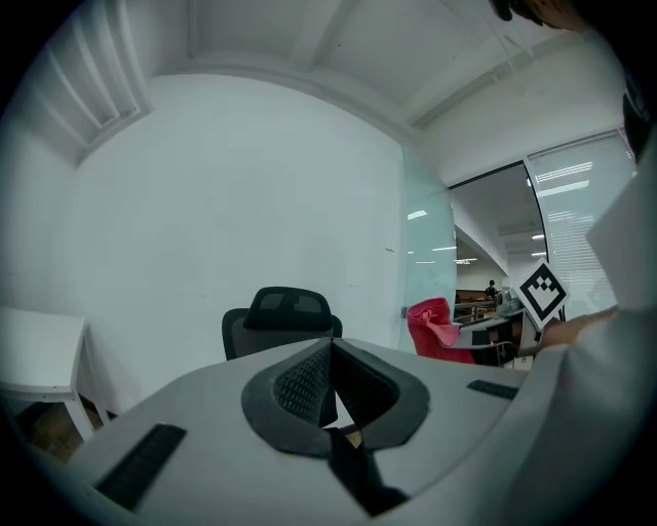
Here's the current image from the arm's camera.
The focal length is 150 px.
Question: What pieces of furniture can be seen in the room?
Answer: There are desks or tables, a black office chair and a chair with something red or pink on it.

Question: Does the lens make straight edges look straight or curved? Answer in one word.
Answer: Curved

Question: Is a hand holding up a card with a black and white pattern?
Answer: Yes, a hand on the right is holding a card with a black and white pattern.

Question: Find how much deeper the point at column 425, row 275 is than the chair at column 280, row 323 in this image. Answer in a sentence.
Answer: With the chair at column 280, row 323 set to zero depth, the point at column 425, row 275 sits at 0.539 m.

